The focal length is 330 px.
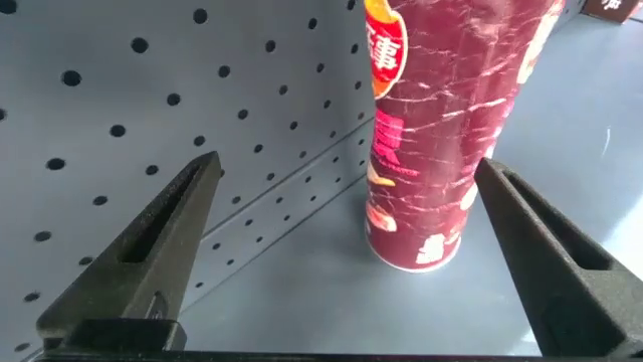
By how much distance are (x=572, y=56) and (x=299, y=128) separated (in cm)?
35.4

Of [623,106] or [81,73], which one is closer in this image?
[81,73]

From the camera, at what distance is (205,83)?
0.139 m

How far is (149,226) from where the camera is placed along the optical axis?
8.9cm

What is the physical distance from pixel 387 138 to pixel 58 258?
0.507 feet

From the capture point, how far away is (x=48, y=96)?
4.22 inches

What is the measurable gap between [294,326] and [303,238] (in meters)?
0.061

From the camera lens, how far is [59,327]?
0.064m

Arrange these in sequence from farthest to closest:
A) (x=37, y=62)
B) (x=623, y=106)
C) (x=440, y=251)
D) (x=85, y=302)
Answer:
(x=623, y=106) > (x=440, y=251) > (x=37, y=62) > (x=85, y=302)

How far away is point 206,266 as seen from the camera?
0.681 ft

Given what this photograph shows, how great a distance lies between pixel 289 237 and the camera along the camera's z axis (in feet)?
0.793

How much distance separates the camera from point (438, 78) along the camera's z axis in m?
0.116

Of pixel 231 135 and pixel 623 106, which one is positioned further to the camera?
pixel 623 106

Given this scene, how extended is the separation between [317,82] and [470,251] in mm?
156

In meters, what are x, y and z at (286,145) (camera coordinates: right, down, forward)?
(-0.020, -0.023, 0.191)

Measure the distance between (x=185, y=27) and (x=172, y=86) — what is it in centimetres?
2.3

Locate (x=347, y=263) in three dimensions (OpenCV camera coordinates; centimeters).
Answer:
(1.8, 5.4, 22.7)

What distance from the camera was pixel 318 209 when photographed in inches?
9.98

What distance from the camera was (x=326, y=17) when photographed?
15.7 cm

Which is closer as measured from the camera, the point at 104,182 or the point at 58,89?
the point at 58,89

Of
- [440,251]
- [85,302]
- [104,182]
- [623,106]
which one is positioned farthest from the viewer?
[623,106]

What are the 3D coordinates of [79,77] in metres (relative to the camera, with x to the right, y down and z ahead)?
(-0.081, -0.036, 0.110)

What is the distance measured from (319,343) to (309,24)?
0.580ft
